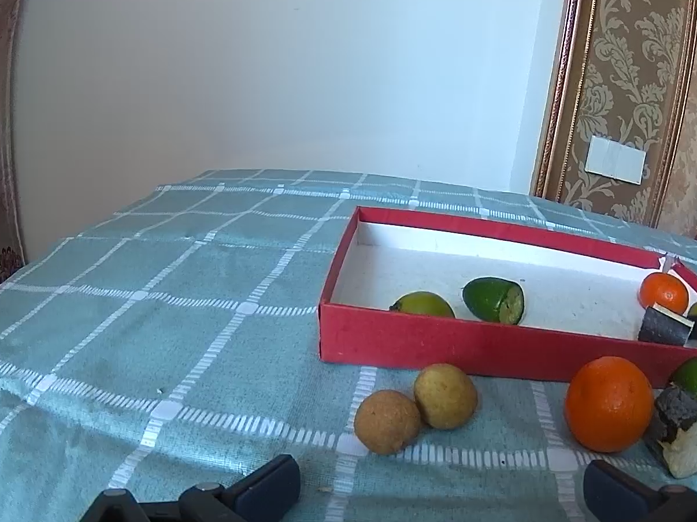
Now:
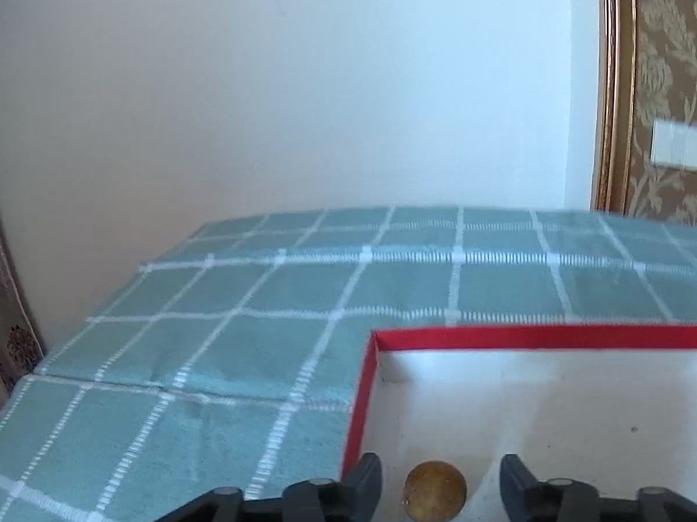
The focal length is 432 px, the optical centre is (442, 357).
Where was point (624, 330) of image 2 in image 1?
[520, 228]
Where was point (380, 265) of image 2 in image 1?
[356, 200]
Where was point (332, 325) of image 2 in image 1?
[321, 222]
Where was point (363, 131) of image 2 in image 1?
[347, 118]
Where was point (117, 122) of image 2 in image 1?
[142, 76]
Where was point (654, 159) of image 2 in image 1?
[588, 168]
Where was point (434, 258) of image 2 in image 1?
[396, 201]
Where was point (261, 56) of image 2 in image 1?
[275, 43]
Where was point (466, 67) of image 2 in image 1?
[439, 76]
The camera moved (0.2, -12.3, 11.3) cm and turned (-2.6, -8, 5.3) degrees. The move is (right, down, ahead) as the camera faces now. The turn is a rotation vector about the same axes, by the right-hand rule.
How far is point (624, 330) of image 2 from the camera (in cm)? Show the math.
In image 1: (520, 228)
Lens distortion: too large to triangulate
Depth by eye ≈ 23.4 cm
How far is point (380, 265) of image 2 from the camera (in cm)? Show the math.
In image 1: (356, 200)
Lens distortion: too large to triangulate
Depth by eye ≈ 38.6 cm
